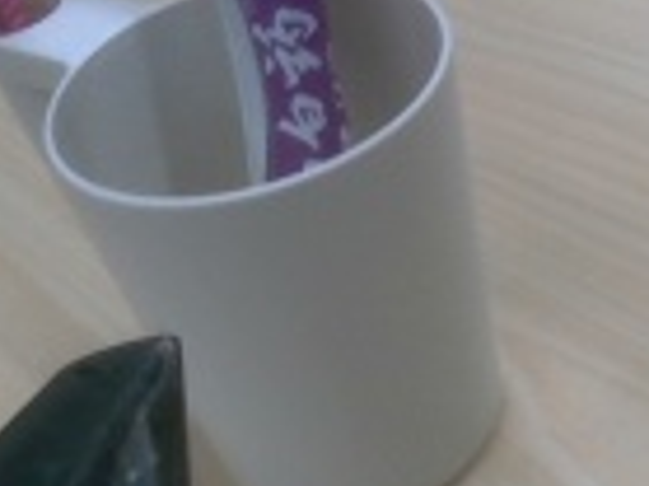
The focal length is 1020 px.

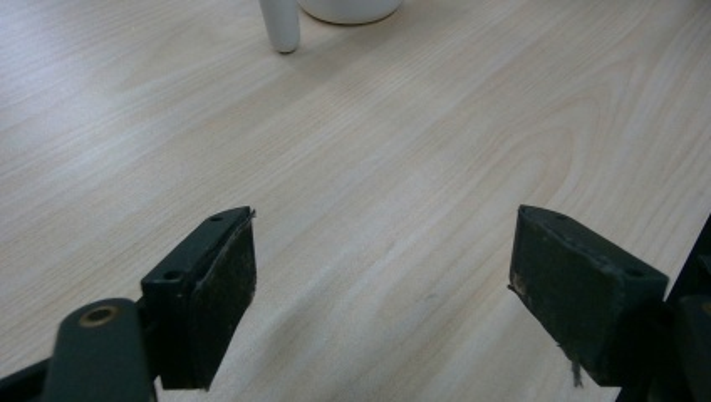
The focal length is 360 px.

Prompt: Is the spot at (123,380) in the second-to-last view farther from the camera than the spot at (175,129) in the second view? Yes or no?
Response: no

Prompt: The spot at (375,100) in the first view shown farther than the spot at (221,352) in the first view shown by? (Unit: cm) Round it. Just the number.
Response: 3

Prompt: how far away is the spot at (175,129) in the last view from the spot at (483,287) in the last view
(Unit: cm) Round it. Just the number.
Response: 15

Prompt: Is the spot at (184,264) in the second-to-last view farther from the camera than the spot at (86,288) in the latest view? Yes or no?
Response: yes

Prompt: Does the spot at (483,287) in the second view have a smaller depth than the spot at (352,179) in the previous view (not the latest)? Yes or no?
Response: yes

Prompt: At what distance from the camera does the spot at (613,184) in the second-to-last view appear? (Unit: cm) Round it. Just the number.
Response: 29

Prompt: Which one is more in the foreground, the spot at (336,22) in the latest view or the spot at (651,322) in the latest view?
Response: spot at (651,322) in the latest view

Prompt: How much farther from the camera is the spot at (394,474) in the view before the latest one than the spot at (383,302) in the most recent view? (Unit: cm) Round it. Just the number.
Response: 9

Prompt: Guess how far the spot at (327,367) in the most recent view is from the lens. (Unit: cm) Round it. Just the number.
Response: 11

